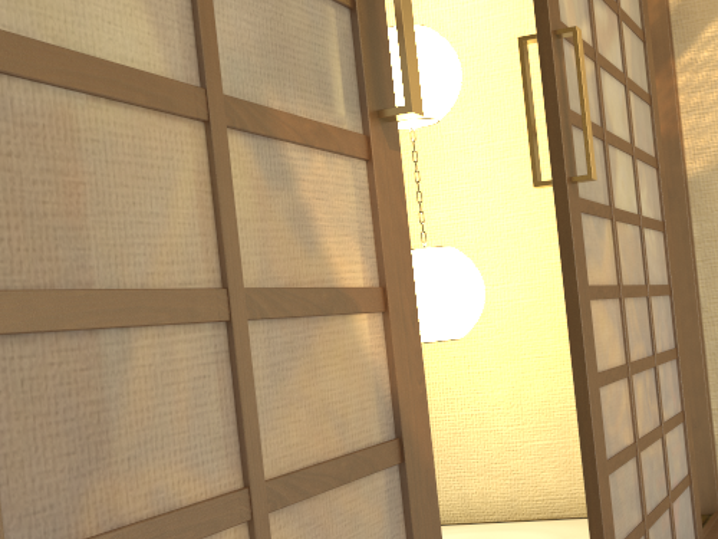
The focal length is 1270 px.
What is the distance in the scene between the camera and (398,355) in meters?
1.52

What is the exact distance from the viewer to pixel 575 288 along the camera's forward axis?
2472mm

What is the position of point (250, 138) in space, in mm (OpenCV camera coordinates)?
(-105, -126, 1246)

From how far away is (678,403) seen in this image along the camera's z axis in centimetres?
355

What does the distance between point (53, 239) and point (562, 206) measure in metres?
1.67

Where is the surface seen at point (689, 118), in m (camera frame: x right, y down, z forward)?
(1.16, -0.53, 4.48)

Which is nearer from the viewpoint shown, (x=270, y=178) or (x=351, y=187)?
(x=270, y=178)

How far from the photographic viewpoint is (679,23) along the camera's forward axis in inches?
177

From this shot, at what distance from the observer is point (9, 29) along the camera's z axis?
0.92 metres

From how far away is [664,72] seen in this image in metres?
4.42

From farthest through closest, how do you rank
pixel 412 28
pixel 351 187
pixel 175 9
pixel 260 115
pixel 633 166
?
pixel 633 166 > pixel 412 28 > pixel 351 187 > pixel 260 115 > pixel 175 9

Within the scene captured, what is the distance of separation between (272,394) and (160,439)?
8.2 inches

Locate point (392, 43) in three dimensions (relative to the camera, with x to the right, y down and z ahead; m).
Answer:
(0.11, -0.71, 4.06)

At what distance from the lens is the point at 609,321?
109 inches

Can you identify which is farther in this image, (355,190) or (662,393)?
(662,393)

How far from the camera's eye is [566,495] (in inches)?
181

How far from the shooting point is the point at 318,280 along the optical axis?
1353mm

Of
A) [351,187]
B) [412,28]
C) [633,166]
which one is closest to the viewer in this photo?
[351,187]

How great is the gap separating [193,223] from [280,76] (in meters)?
0.27

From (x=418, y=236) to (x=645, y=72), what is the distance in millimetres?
1408

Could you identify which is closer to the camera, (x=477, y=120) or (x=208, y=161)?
(x=208, y=161)

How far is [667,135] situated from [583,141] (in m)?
1.80

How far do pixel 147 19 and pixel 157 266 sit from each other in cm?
21
